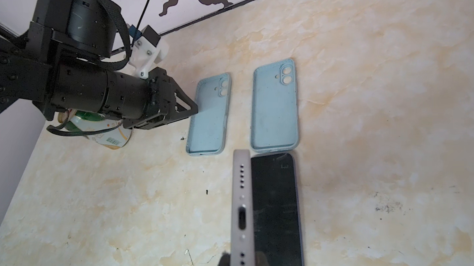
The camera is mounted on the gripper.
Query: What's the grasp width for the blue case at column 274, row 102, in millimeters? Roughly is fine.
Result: 73
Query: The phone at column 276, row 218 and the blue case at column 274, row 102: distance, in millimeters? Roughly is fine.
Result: 169
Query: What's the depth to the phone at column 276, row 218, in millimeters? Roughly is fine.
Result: 286
